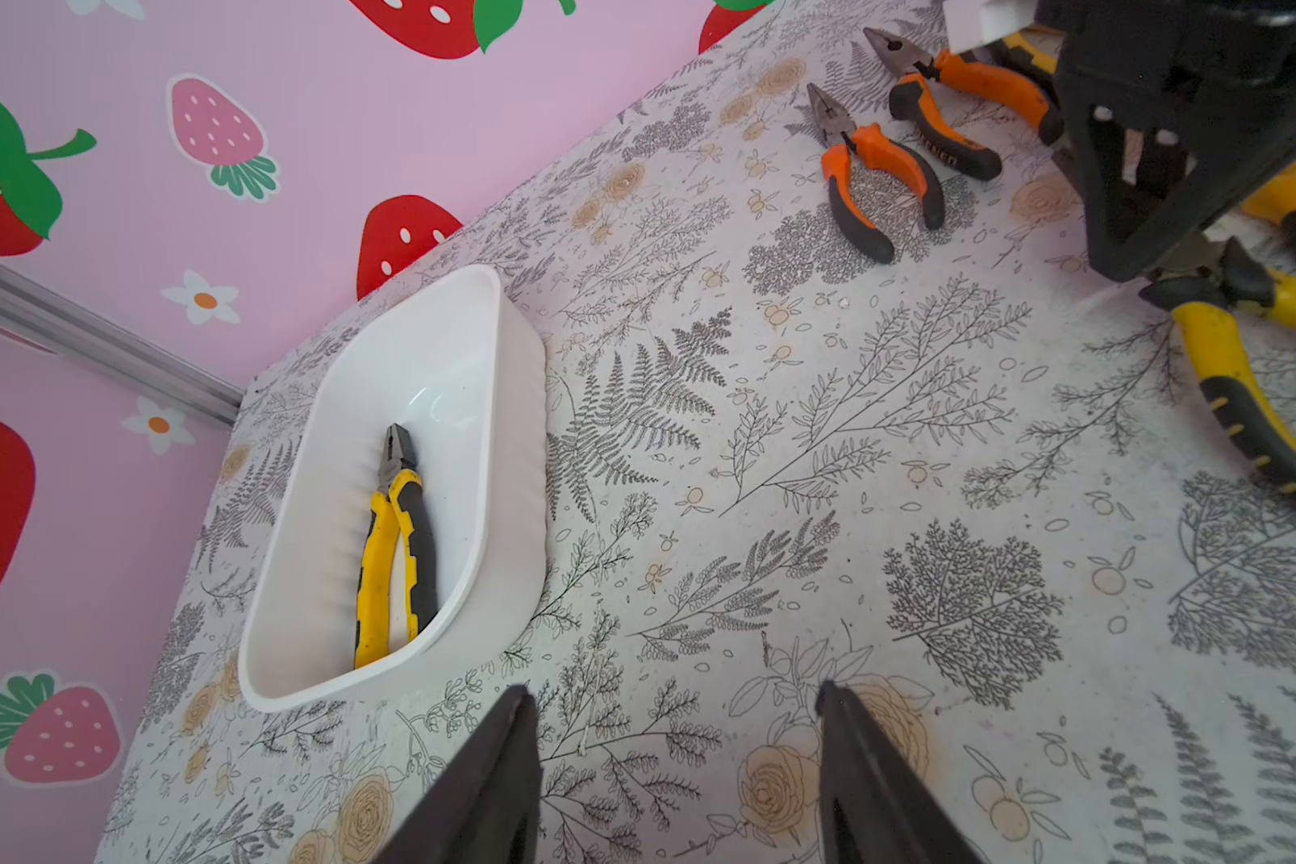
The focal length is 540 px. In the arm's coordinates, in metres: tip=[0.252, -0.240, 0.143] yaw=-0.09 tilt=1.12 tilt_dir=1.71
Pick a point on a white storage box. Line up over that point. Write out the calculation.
White storage box: pixel (439, 371)
Spot straight below the gripper: (848, 749)
Error right in the image ≈ -0.267 m
Error up in the image ≈ 0.238 m
Image right, in the arm's axes = (cos(yaw), sin(yaw)) = (cos(-0.09), sin(-0.09)) = (0.996, -0.090)
Image up, in the arm's axes = (-sin(yaw), cos(yaw)) = (0.090, 0.996)
Move = error right × image right + error up × image up = -0.267 × (0.996, -0.090) + 0.238 × (0.090, 0.996) = (-0.245, 0.261) m
Goal = tip + move = (0.252, -0.240) + (-0.245, 0.261) = (0.007, 0.021) m
Distance to move = √((-0.245)² + 0.261²) = 0.358 m
Lined up before the move (within 0.02 m)? 0.358 ≥ 0.02, so no
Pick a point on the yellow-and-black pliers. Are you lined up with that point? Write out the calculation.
Yellow-and-black pliers: pixel (401, 519)
Spot straight below the gripper: (848, 749)
Error right in the image ≈ -0.251 m
Error up in the image ≈ 0.121 m
Image right, in the arm's axes = (cos(yaw), sin(yaw)) = (cos(-0.09), sin(-0.09)) = (0.996, -0.090)
Image up, in the arm's axes = (-sin(yaw), cos(yaw)) = (0.090, 0.996)
Move = error right × image right + error up × image up = -0.251 × (0.996, -0.090) + 0.121 × (0.090, 0.996) = (-0.239, 0.143) m
Goal = tip + move = (0.252, -0.240) + (-0.239, 0.143) = (0.013, -0.097) m
Distance to move = √((-0.239)² + 0.143²) = 0.279 m
Lined up (within 0.02 m)? 0.279 ≥ 0.02, so no
